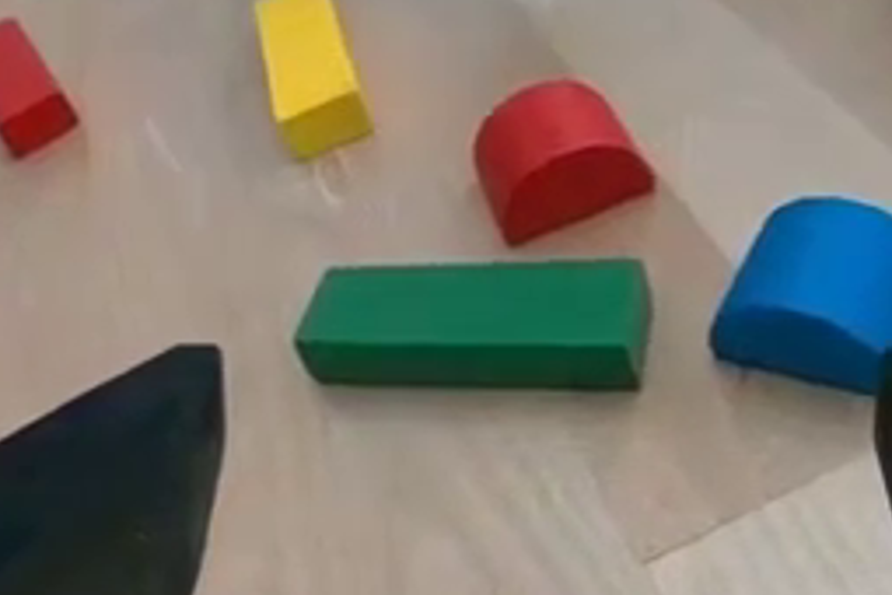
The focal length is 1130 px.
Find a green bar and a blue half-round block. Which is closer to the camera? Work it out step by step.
Green bar: at (411, 323), depth ≈ 23.8 cm
Blue half-round block: at (837, 292), depth ≈ 20.2 cm
Depths: 20.2 < 23.8
Closer: blue half-round block
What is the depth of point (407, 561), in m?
0.211
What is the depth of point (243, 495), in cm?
23.6
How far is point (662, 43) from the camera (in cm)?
30.7
